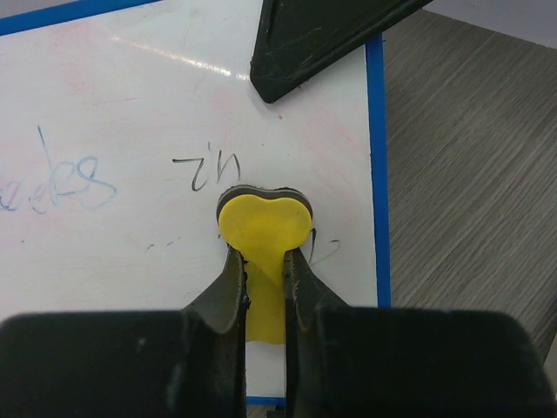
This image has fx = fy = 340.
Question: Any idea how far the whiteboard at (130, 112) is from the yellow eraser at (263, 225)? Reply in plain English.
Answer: Roughly 2.8 inches in a straight line.

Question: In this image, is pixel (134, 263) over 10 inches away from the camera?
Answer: No

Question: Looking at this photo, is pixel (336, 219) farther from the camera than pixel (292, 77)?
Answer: Yes

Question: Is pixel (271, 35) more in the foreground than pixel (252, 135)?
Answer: Yes

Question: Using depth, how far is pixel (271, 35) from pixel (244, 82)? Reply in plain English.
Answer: Approximately 0.8 inches.

